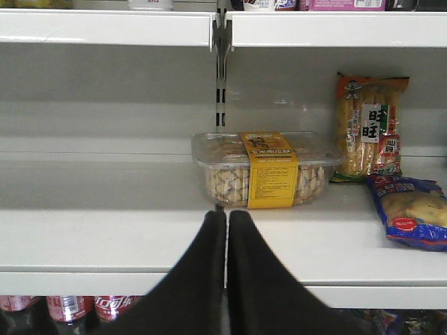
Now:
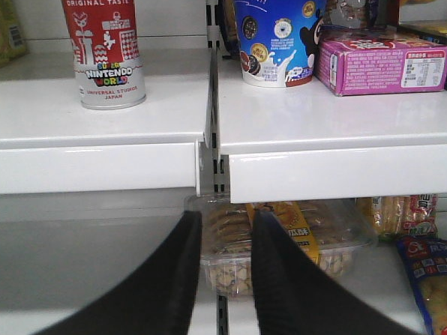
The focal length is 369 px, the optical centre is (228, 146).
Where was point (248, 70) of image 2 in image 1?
[248, 1]
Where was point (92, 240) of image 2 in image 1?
[111, 173]
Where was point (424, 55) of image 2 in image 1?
out of view
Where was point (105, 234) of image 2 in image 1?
[122, 170]
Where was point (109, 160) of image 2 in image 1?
[152, 25]
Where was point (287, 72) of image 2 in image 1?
[276, 0]
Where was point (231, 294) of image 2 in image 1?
[227, 202]
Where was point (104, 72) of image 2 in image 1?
out of view
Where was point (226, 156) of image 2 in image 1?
[230, 19]
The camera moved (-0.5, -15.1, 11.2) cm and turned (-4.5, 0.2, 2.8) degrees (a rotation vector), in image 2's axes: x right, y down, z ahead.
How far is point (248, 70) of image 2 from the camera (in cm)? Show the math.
Same point in image 1: (248, 1)
Lens distortion: small
Without the rotation = (248, 1) rotated by (4.5, -0.2, -2.8) degrees = (239, -34)
Disparity in y = -34 - 70 = -104 px
Pixels from centre = -34 - 146 = -180 px
Depth = (focal length * move down - pixels from centre * move ahead) / disparity = (369 * (-15.1) - (-180) * 11.2) / (-104) = (-5571.9 - (-2016)) / (-104) = -3555.9 / (-104) = 34.2 cm
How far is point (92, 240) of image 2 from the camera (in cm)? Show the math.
Same point in image 1: (111, 173)
Lens distortion: small
Without the rotation = (111, 173) rotated by (4.5, -0.2, -2.8) degrees = (111, 150)
Disparity in y = 150 - 240 = -90 px
Pixels from centre = 150 - 146 = 4 px
Depth = (focal length * move down - pixels from centre * move ahead) / disparity = (369 * (-15.1) - 4 * 11.2) / (-90) = (-5571.9 - 44.8) / (-90) = -5616.7 / (-90) = 62.4 cm
